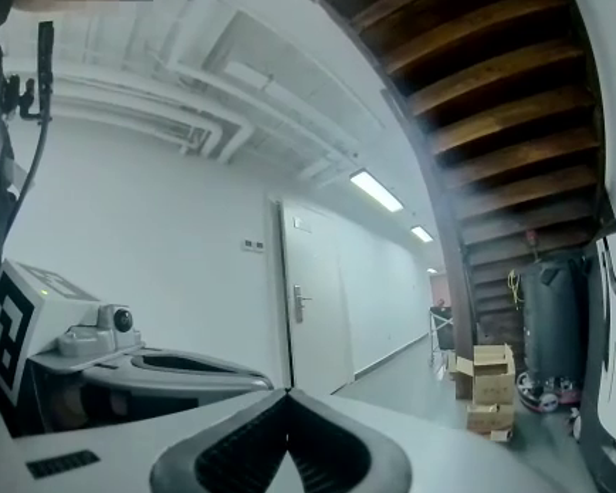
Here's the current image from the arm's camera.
Can the camera see the white door right now?
Yes.
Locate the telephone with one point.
Not visible.
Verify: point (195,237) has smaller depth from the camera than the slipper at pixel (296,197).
Not in the image.
